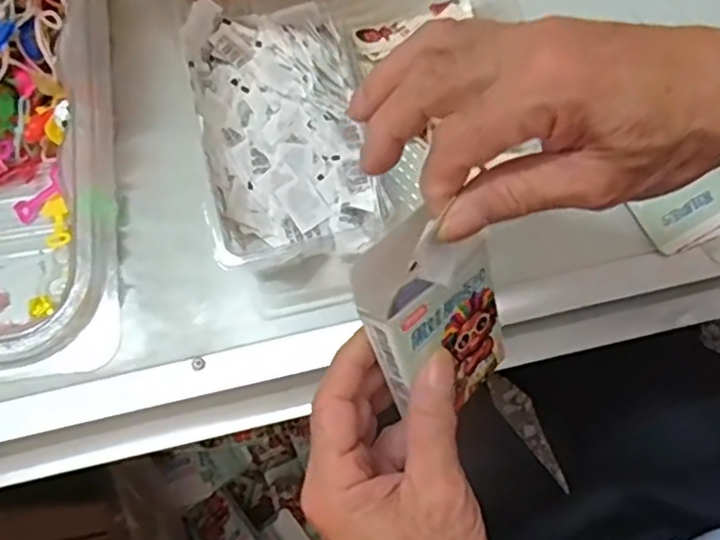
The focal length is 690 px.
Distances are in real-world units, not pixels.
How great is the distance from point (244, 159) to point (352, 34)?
13.1 cm

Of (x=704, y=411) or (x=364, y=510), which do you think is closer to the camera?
(x=364, y=510)

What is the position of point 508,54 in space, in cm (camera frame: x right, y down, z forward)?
(5.5, -8.0, 25.8)

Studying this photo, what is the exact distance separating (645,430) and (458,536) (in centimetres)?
28.9

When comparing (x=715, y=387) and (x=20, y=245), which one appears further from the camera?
(x=715, y=387)

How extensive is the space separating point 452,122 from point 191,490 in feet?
2.580

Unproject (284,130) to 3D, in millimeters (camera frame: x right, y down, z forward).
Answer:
(-48, -88, 437)

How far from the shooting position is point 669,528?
1.633 ft

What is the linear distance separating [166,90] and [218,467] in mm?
607

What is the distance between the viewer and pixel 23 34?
433 mm

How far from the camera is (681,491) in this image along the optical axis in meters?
0.502

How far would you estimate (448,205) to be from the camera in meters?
0.282

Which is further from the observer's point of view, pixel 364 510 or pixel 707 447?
pixel 707 447

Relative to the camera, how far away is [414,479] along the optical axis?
0.307 m

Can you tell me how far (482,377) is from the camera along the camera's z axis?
14.47 inches

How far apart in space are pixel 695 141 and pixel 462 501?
17.3cm

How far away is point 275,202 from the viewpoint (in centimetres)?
43.3

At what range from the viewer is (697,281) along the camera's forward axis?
0.439 meters

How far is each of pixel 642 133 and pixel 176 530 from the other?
75.9 centimetres

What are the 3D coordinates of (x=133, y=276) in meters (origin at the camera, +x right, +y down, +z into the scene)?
(-0.148, 0.004, 0.451)

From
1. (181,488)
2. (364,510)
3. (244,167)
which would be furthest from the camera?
(181,488)

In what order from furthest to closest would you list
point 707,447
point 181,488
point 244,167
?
point 181,488
point 707,447
point 244,167

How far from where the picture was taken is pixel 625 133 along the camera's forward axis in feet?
0.807
